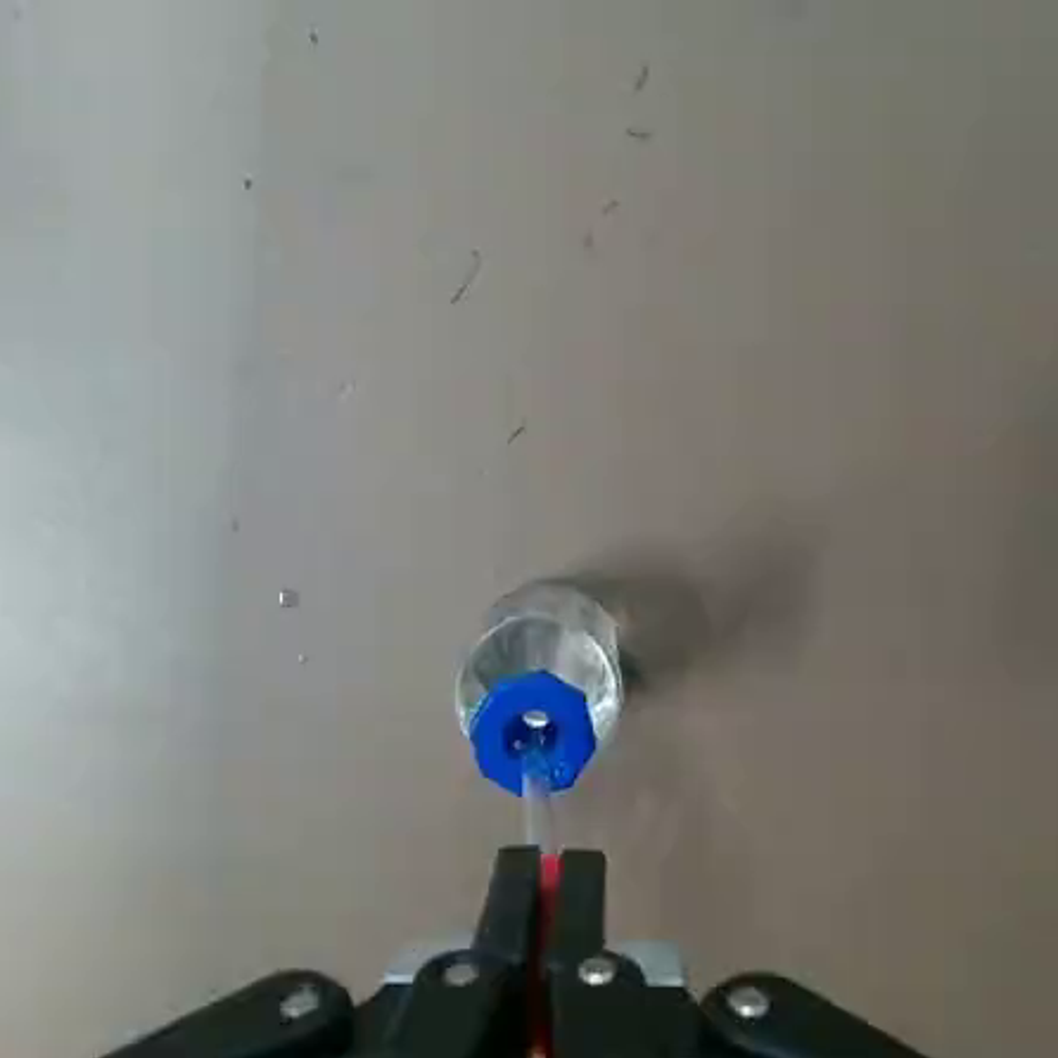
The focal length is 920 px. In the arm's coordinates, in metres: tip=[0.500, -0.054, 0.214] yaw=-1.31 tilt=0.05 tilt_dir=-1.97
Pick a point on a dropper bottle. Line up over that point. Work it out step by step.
Dropper bottle: at (537, 677)
Where the gripper would land: (563, 711)
Gap right in the image ≈ -0.008 m
Gap up in the image ≈ 0.009 m
Image right, in the arm's axes = (cos(yaw), sin(yaw)) = (cos(-1.31), sin(-1.31)) = (0.258, -0.966)
Image up, in the arm's axes = (-sin(yaw), cos(yaw)) = (0.966, 0.258)
Move = gap right * image right + gap up * image up = -0.008 * (0.258, -0.966) + 0.009 * (0.966, 0.258) = (0.007, 0.010) m
Target = tip + move = (0.500, -0.054) + (0.007, 0.010) = (0.507, -0.044) m
Distance to move = sqrt(0.007^2 + 0.010^2) = 0.012 m
Lined up before moving (within 0.02 m)? 0.012 < 0.02, so yes
